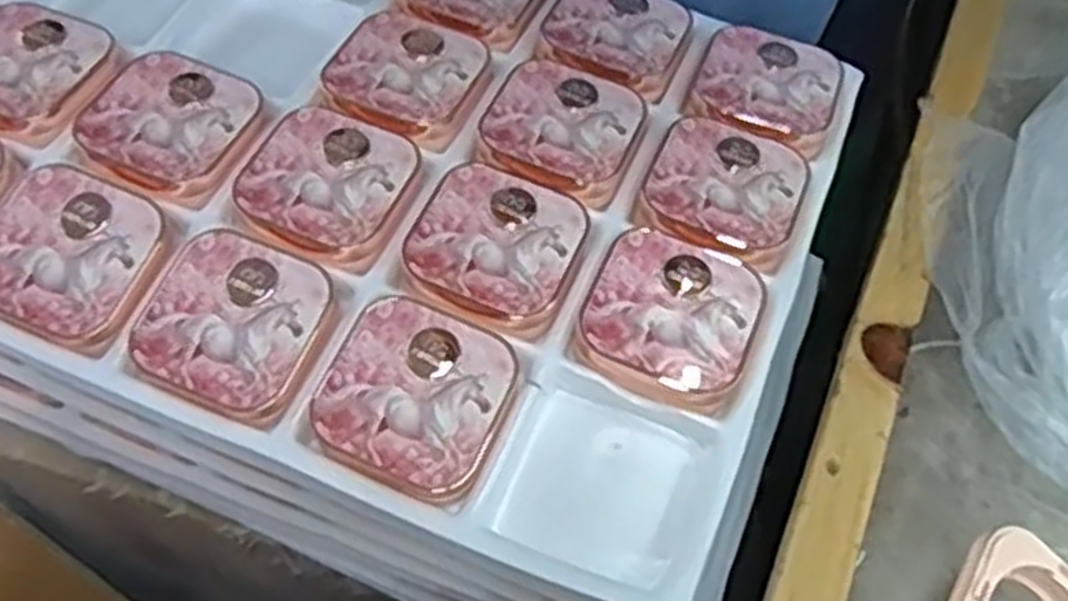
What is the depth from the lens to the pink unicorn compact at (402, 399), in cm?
42.7
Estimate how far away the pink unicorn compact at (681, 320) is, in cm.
45.8
